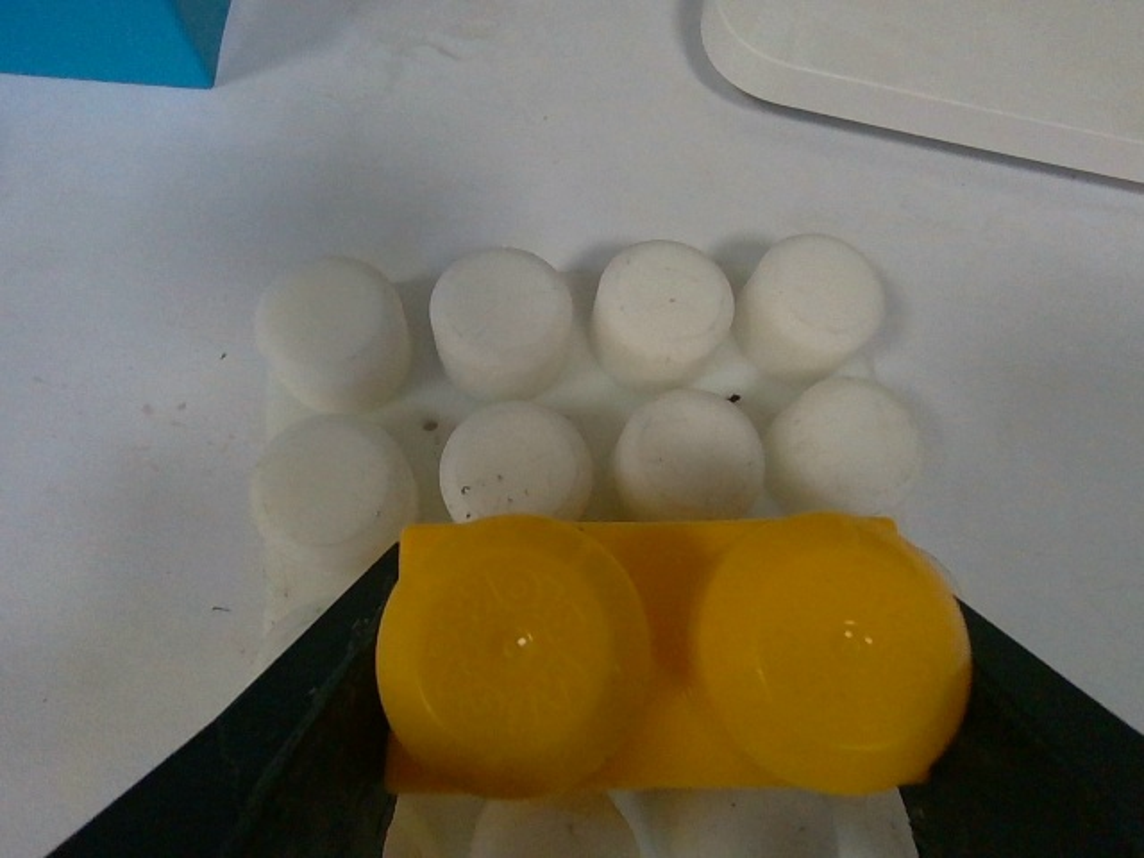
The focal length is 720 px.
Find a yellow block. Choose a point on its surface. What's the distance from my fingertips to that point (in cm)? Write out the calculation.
Where the fingertips would meet: at (643, 569), depth: about 10.2 cm
Yellow block: at (558, 656), depth: about 6.4 cm
Forward = object depth - fingertip depth = 6.4 - 10.2 = -3.8 cm
Right of the fingertips: about -1.1 cm
Down from the fingertips: about 0.1 cm
Straight-line distance = sqrt(forward^2 + right^2 + down^2) = sqrt((-3.8)^2 + (-1.1)^2 + 0.1^2) = 4.0 cm
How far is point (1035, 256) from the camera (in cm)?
18.0
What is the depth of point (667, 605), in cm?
7.8
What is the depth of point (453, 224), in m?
0.163
